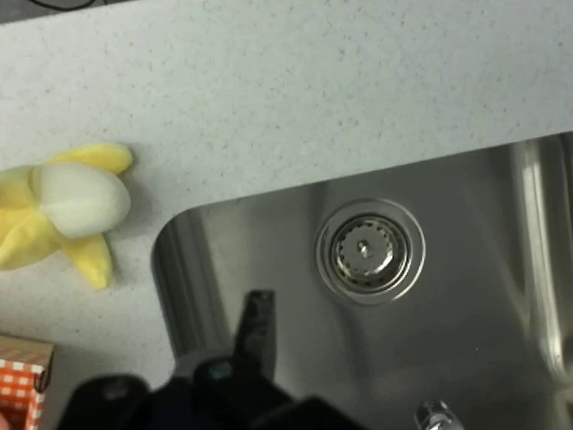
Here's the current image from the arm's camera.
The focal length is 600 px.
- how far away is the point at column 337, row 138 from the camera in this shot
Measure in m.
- about 0.453m
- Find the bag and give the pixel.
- I can't find the bag in this picture.
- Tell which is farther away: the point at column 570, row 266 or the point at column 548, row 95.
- the point at column 570, row 266
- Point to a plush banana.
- column 72, row 199
